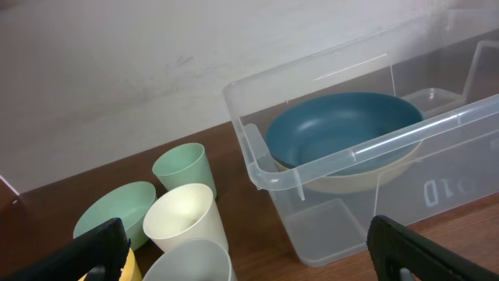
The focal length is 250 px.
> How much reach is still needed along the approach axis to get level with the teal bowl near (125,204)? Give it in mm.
255
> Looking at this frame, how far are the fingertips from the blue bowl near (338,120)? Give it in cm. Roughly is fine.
36
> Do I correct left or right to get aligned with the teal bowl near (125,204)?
left
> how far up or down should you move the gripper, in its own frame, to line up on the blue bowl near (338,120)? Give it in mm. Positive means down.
82
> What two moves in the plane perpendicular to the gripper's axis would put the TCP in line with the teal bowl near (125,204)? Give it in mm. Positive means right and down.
-205, 203
